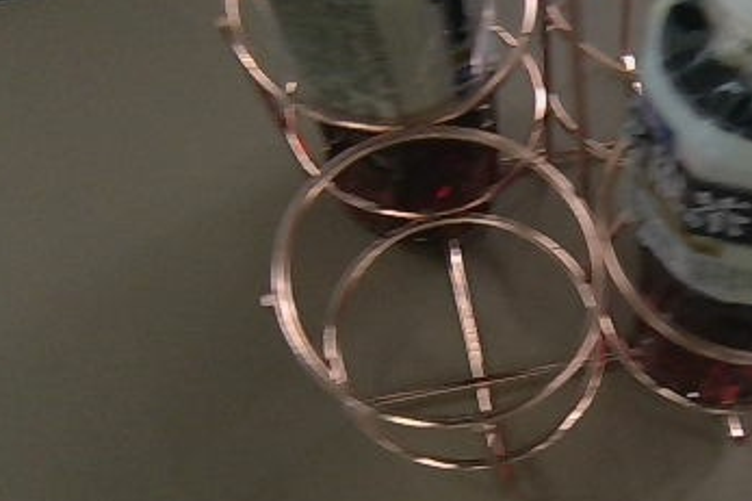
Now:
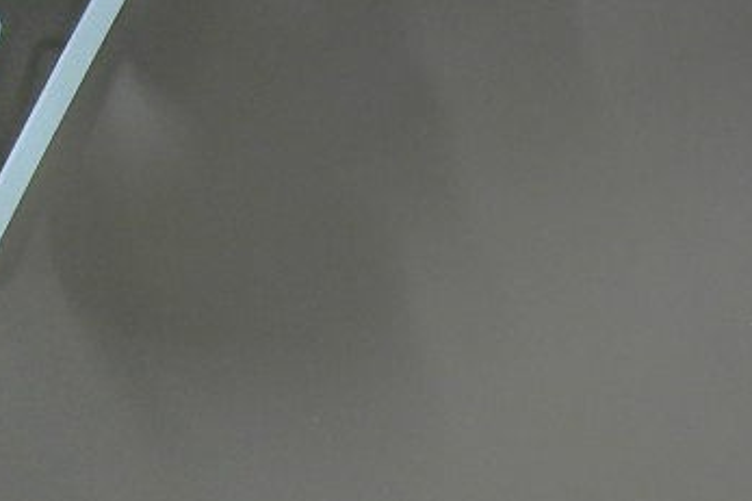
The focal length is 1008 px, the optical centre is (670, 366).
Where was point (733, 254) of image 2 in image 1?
out of view
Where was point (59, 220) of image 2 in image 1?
out of view
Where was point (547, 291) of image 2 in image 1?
out of view
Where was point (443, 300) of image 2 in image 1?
out of view
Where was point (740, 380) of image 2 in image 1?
out of view
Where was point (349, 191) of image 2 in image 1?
out of view
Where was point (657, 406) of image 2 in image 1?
out of view
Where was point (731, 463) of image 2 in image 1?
out of view
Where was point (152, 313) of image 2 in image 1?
out of view
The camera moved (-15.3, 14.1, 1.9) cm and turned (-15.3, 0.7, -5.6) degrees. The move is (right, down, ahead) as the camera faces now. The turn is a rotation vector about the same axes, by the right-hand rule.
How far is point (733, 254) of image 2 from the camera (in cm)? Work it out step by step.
In image 1: out of view, so can't triangulate
Depth by eye: about 35.0 cm
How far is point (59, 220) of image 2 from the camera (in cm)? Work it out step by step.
In image 1: out of view, so can't triangulate
Depth by eye: about 35.0 cm
